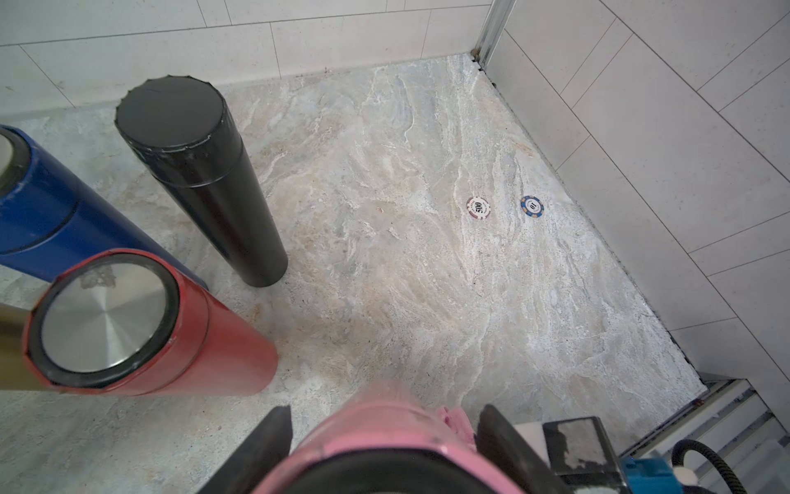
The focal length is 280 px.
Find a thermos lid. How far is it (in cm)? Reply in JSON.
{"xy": [105, 316], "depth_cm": 12.4}
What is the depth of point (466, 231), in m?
0.43
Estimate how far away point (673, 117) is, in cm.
38.6
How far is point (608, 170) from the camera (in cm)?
47.6
